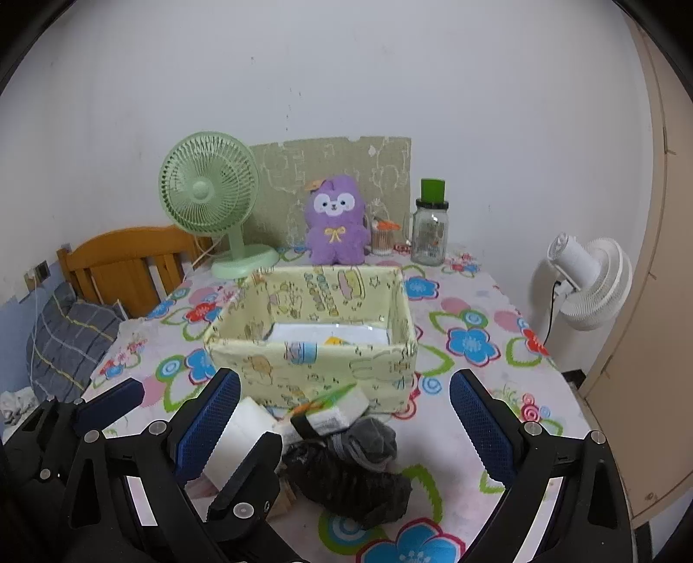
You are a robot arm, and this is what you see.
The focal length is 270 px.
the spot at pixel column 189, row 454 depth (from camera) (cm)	6.1
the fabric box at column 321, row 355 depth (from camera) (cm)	21.3
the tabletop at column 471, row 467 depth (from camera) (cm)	19.1
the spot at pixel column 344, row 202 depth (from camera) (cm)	56.3
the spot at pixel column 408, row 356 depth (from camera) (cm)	20.9
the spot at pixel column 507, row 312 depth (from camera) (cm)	39.8
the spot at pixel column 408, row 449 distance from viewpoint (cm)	22.0
